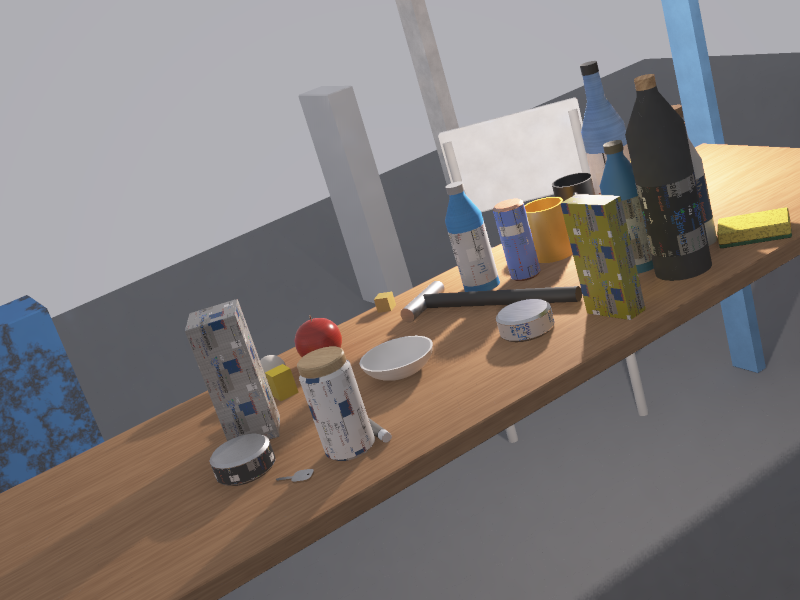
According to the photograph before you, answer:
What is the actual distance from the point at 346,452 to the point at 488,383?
0.773 ft

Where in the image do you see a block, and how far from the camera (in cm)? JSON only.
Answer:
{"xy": [281, 382], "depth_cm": 166.0}

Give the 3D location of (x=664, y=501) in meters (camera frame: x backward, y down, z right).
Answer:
(-2.659, 0.496, 0.651)

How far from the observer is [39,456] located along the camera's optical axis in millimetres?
2781

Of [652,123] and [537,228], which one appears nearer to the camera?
[652,123]

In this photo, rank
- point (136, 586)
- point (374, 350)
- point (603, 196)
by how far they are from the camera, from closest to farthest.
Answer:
point (136, 586) → point (603, 196) → point (374, 350)

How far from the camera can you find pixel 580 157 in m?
3.195

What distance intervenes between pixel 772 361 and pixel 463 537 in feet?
3.570

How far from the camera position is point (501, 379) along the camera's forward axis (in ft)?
4.983

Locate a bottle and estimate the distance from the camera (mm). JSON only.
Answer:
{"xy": [666, 185], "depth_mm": 1607}

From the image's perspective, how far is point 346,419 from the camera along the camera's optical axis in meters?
1.400

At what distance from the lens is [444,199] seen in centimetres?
574.3

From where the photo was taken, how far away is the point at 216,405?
5.004 ft

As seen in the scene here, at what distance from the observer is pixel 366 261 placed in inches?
174.82

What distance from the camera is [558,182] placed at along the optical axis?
2019 millimetres

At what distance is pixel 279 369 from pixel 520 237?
0.466 metres

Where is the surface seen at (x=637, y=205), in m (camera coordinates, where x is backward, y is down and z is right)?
(-1.695, -0.148, 0.373)

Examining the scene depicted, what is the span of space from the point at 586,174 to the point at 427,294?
0.407m

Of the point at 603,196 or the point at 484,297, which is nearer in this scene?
the point at 603,196
